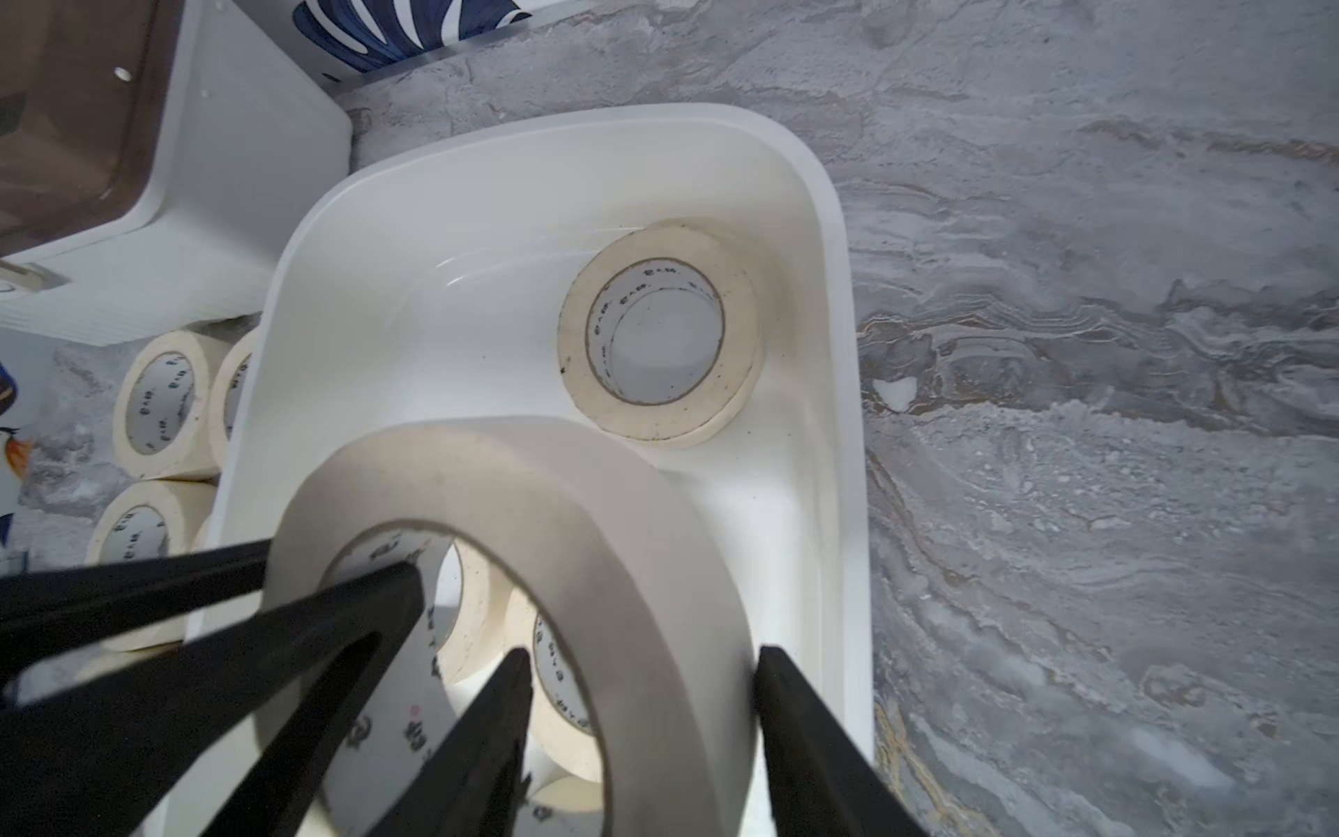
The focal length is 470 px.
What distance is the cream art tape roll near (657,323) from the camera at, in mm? 307 mm from the camera.
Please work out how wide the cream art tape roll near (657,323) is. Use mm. Something like 119 mm.
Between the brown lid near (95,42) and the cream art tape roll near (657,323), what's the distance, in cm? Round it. Roughly 35 cm in a straight line.
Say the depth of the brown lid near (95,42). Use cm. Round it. Roughly 26 cm from the viewpoint.
